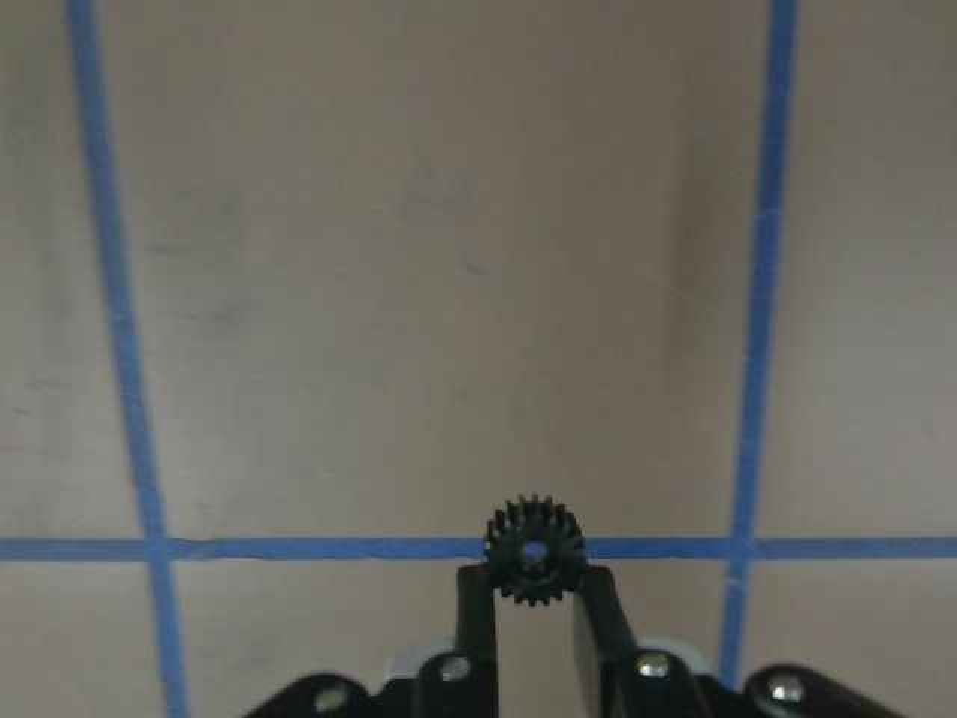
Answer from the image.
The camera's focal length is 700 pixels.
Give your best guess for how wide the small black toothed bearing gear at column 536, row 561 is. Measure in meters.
around 0.021m

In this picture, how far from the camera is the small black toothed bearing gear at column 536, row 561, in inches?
around 5.8in

